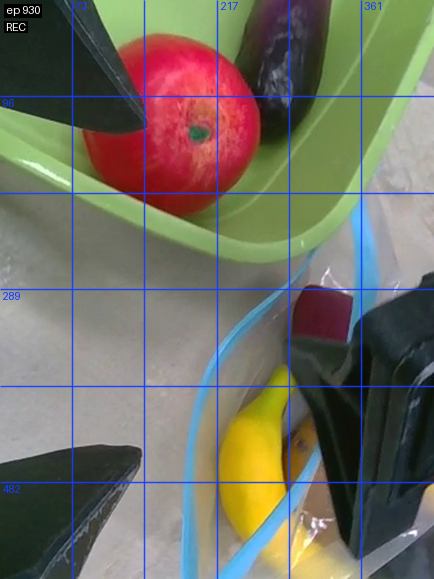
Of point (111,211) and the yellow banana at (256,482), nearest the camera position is point (111,211).
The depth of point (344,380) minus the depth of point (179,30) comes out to -13.0 cm.
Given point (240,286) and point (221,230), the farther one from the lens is point (240,286).
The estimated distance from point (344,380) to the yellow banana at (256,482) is 14.5 cm.
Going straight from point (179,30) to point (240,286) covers 13.9 cm.
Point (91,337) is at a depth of 27.8 cm.
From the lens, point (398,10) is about 29.1 cm away.
